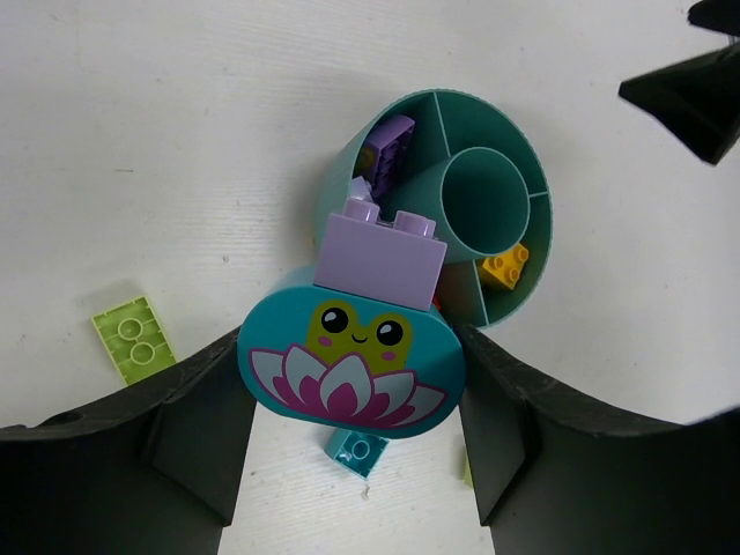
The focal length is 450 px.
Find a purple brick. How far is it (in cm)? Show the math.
Position in the image: (389, 263)
Opposite edges: (324, 239), (440, 267)
Size in pixels = sqrt((440 - 324)^2 + (267 - 239)^2) = 119 px
Actual size: about 3.1 cm
Distance = focal length * actual size / size in pixels = 450 * 3.1 / 119 = 11.7 cm
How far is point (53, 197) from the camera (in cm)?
26.8
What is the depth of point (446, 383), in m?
0.124
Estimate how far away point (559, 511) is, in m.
0.067
